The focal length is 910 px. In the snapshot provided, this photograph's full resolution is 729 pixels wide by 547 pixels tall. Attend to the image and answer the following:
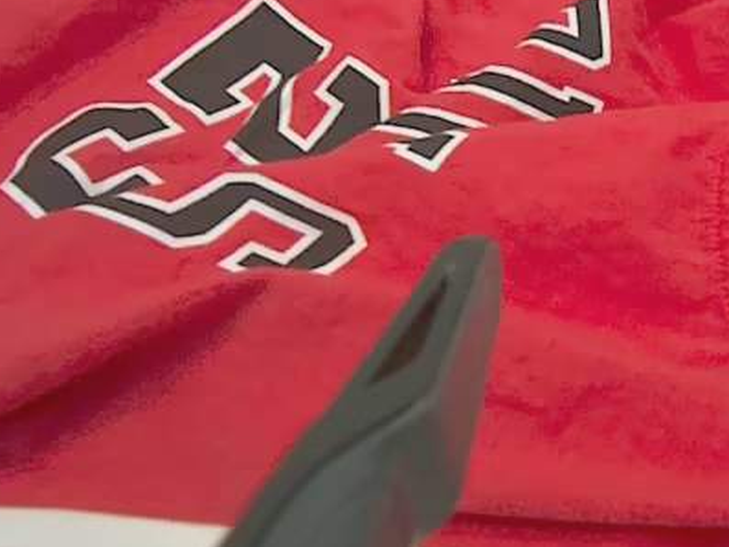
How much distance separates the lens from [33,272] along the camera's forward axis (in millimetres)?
215

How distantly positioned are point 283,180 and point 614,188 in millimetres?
75

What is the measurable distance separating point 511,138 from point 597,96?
0.105 feet

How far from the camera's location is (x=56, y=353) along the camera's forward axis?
0.191 meters

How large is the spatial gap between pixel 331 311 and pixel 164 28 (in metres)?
0.153

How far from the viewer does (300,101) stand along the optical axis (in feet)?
0.856

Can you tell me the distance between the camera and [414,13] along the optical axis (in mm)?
275

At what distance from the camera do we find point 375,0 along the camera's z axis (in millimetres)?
283

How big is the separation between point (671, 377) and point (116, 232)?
123mm

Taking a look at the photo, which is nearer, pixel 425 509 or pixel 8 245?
pixel 425 509

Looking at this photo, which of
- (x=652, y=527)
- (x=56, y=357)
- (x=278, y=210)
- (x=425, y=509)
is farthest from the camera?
(x=278, y=210)

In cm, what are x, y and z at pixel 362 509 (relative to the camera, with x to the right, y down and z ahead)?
(0.0, 1.9, 7.9)

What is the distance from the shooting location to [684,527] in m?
0.148

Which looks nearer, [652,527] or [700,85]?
[652,527]

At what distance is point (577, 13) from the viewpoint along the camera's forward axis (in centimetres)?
22.9

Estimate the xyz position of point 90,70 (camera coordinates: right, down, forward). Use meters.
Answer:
(-0.077, -0.061, 0.298)

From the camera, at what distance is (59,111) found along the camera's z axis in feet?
0.953

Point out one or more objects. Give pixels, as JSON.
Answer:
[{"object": "jersey", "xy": [206, 263]}]
